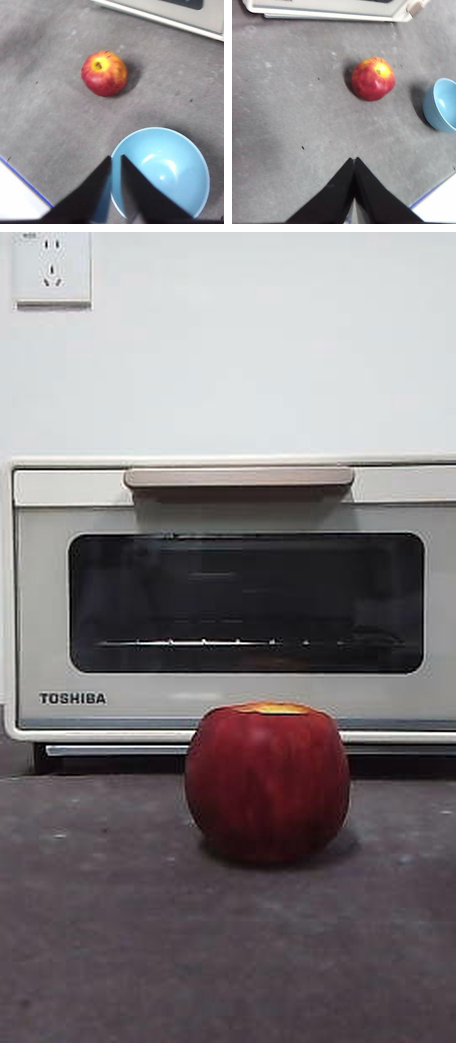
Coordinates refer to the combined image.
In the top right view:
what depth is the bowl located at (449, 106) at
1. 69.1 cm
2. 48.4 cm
2. 48.4 cm
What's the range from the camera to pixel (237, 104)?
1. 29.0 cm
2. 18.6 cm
1. 29.0 cm
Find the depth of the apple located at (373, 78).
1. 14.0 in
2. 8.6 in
1. 14.0 in
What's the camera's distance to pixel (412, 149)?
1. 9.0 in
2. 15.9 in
2. 15.9 in
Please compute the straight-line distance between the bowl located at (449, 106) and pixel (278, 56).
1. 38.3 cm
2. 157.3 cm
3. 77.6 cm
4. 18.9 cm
1. 38.3 cm
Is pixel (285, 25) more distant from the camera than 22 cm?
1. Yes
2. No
1. Yes
